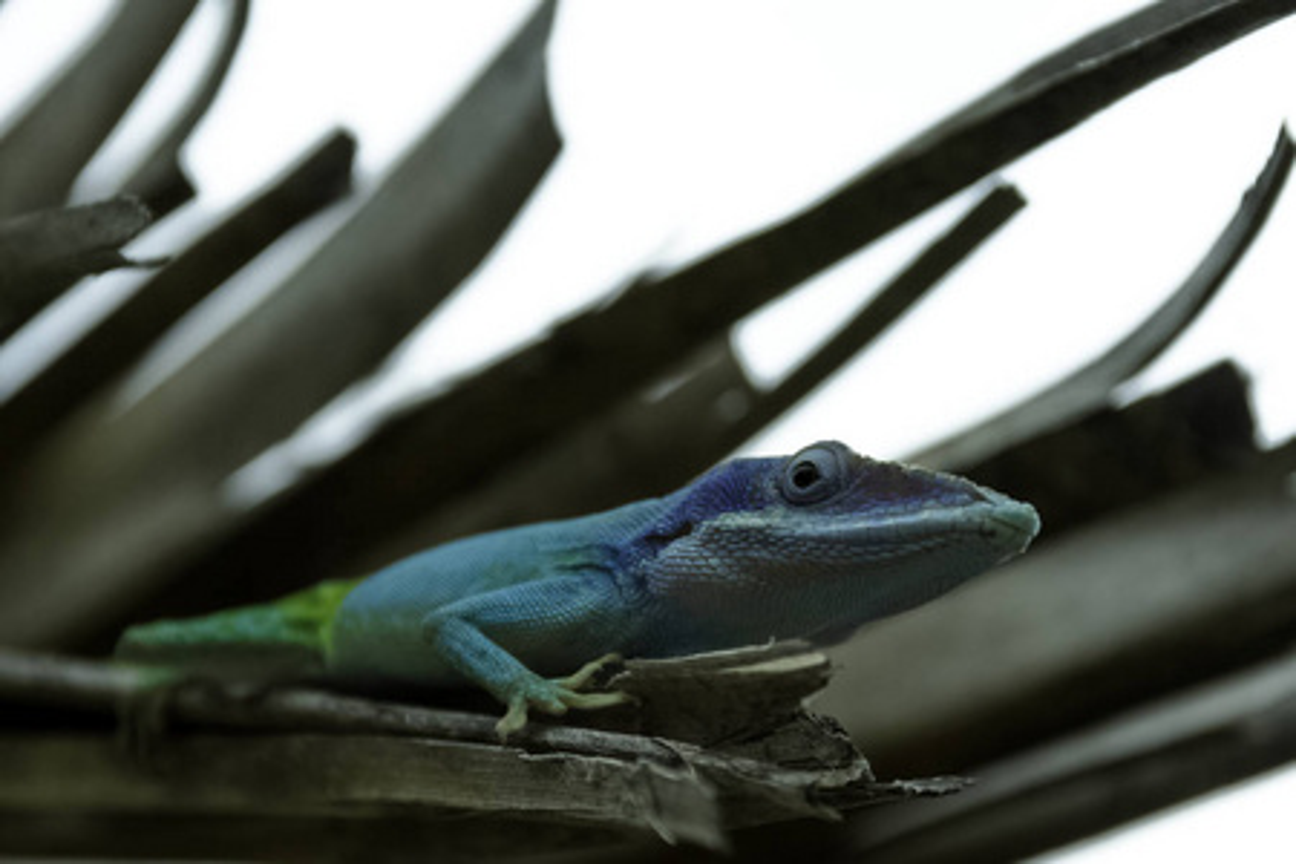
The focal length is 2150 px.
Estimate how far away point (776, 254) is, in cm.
20.0
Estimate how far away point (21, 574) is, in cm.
26.0
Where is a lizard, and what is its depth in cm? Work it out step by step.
Location: (626, 588)
Endpoints: (125, 658), (1032, 511)
Size in the image = √((1032 − 125)² + (658 − 511)²) = 919 px
Actual size ≈ 8.0 cm
Depth = focal length × actual size / size in the image = 2150 × 8.0 / 919 = 18.7 cm
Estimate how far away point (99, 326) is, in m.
0.245
